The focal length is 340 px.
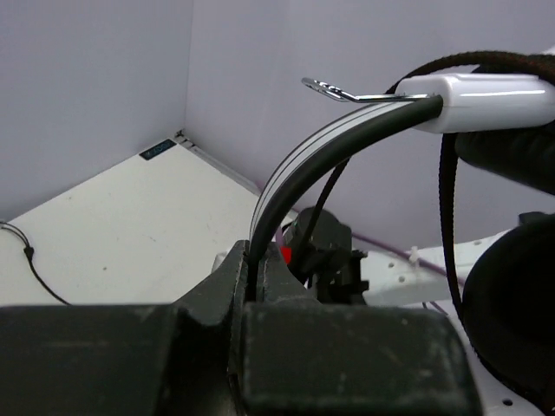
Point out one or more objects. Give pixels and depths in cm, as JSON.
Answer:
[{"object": "white slider", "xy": [486, 99], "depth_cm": 10.2}, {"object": "black cushion", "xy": [512, 321], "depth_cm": 16.0}]

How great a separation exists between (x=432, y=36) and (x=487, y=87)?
56.7 cm

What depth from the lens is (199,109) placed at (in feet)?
3.034

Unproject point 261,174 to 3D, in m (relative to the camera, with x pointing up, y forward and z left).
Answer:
(0.100, 0.931, 0.026)

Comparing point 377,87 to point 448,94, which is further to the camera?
point 377,87

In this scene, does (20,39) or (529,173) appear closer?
(529,173)

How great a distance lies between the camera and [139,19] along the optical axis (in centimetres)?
67.4

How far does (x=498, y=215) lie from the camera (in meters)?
0.658

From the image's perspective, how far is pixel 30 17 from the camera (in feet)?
1.695

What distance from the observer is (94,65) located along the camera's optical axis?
650mm

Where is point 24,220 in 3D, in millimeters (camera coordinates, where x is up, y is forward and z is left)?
(-20, 703, 515)

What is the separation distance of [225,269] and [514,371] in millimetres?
143

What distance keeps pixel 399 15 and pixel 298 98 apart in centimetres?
25.2

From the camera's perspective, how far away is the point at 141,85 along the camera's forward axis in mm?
776

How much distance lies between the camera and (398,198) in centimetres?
75.6

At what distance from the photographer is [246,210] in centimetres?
87.7

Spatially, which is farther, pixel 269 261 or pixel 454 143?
pixel 454 143

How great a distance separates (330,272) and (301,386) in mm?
373
